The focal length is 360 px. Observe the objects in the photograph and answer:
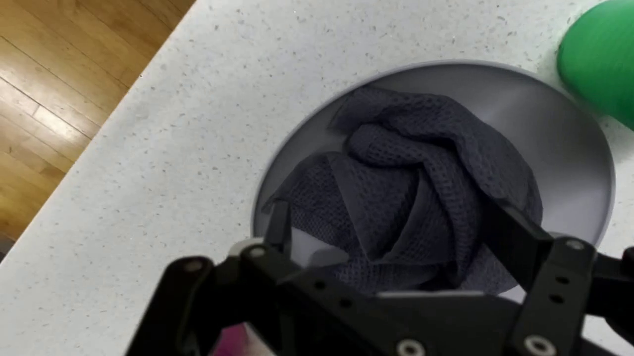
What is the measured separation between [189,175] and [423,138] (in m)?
0.165

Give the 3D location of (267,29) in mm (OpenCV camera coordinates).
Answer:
(-31, -87, 216)

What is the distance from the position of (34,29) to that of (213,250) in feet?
3.625

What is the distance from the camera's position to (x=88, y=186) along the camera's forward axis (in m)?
0.266

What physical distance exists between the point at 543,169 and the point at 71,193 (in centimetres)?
34.6

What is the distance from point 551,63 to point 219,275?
235 millimetres

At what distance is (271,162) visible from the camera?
239mm

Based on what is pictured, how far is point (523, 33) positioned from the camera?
219 millimetres

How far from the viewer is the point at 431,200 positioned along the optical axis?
0.724 ft

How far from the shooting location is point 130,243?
0.292 m

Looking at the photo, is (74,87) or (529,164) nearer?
(529,164)

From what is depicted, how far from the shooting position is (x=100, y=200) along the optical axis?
0.273m

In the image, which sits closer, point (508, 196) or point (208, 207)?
point (508, 196)

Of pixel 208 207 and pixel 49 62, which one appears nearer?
pixel 208 207

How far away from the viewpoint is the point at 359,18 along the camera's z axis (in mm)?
214

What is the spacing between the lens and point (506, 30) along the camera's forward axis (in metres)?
0.218

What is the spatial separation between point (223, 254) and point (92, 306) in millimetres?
139

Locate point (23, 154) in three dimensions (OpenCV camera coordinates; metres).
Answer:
(-0.976, -0.064, 1.189)

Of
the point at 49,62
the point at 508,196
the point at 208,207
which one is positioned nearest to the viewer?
the point at 508,196

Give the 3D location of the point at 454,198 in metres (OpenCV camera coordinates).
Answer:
(0.079, 0.014, 0.212)

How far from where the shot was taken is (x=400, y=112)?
0.220 metres

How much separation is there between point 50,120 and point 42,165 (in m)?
0.178

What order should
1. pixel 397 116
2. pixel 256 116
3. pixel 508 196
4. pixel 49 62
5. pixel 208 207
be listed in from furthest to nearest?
pixel 49 62
pixel 208 207
pixel 256 116
pixel 397 116
pixel 508 196
